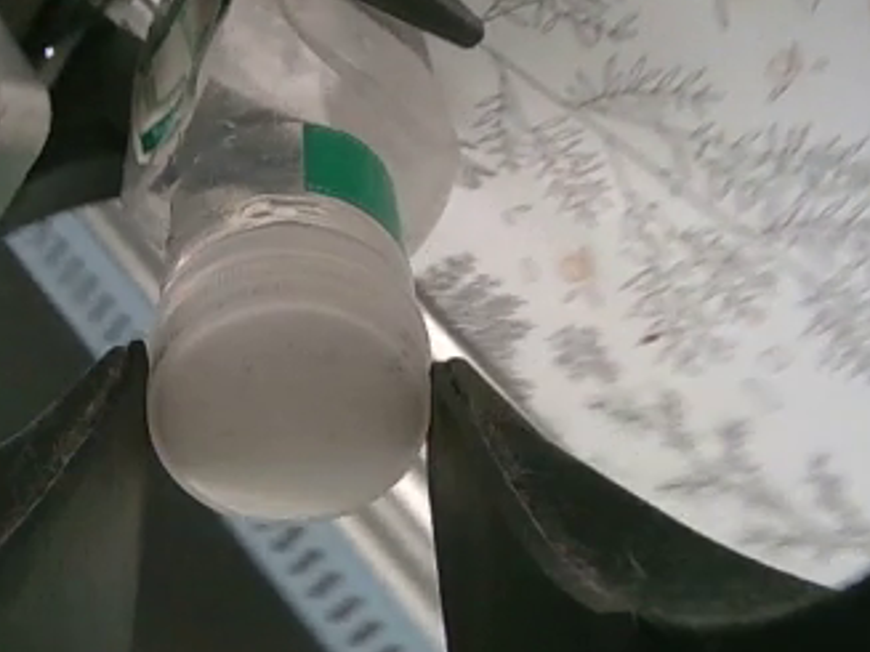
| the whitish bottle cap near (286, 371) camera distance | 136 mm |
